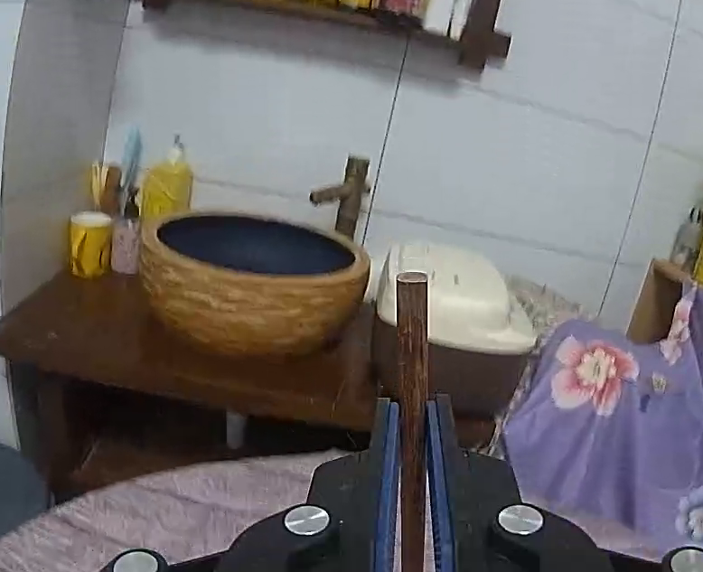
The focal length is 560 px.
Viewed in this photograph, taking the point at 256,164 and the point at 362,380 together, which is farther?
the point at 256,164

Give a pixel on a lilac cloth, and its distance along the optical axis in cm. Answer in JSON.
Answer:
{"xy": [70, 561], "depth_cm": 39.8}

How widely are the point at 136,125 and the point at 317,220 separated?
17.40 inches

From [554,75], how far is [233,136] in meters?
0.690

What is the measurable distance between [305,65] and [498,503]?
3.566 feet

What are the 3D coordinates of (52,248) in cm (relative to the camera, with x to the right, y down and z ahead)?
(-56.2, -6.7, 93.0)

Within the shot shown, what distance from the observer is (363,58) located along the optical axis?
3.457 feet

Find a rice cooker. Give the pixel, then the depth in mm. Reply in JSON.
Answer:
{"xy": [458, 299], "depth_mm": 707}

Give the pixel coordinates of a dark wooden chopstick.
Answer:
(410,353)

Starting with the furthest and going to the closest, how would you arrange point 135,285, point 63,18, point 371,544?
point 135,285
point 63,18
point 371,544

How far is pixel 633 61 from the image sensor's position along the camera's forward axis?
1.056 meters

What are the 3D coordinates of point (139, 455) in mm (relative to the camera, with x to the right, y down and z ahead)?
(-388, 304, 919)

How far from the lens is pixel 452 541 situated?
80 mm

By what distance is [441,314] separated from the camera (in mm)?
705

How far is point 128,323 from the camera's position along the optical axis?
857 millimetres

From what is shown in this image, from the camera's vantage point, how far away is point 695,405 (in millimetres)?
847

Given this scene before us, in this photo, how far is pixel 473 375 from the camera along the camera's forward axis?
2.406ft

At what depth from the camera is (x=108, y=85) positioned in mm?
1021

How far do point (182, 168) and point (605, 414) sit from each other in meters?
0.894

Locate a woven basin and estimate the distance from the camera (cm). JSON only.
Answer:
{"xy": [255, 290], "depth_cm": 74.5}

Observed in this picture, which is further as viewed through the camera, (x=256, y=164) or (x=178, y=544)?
(x=256, y=164)
